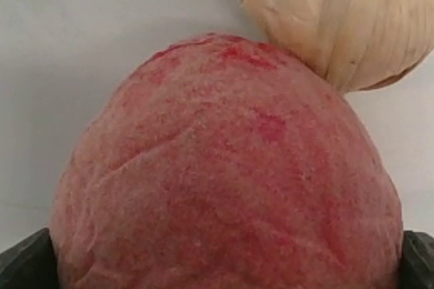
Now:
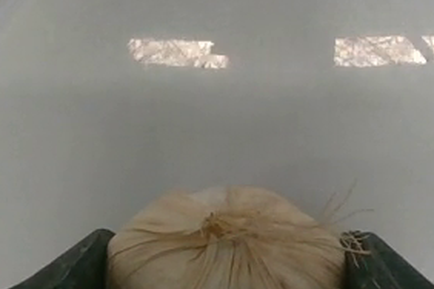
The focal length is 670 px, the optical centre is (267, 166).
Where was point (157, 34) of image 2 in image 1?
out of view
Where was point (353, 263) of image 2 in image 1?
on the gripper
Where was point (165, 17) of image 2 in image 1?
out of view
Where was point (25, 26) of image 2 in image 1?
out of view
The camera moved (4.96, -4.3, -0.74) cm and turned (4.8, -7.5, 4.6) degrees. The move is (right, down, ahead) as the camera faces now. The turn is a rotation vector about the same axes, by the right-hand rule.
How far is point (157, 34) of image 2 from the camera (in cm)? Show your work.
Same point in image 1: out of view, so can't triangulate
Depth ≈ 16.8 cm
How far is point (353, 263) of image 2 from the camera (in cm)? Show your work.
Same point in image 1: it moves with the camera, so can't triangulate
Depth ≈ 12.7 cm
